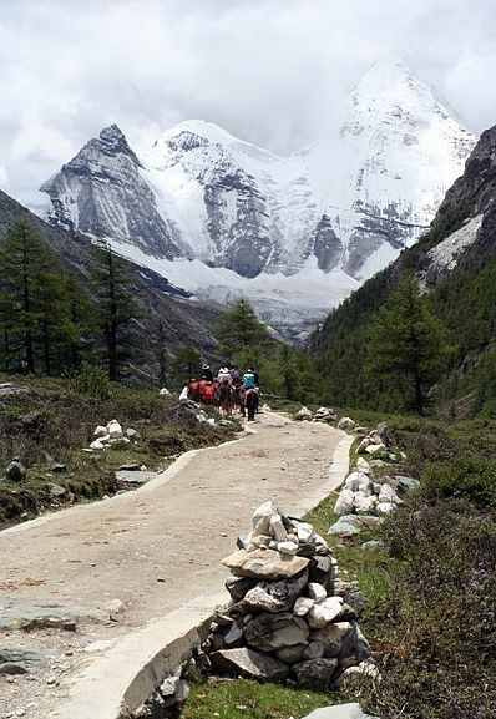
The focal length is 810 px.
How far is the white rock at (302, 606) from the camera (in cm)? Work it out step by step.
Endpoints: (293, 606), (313, 606)
True size ≈ 19.0 cm
Apparent size = 313 - 293 = 20 px
Depth = focal length · true size / apparent size = 810 · 19.0 / 20 = 769.5 cm
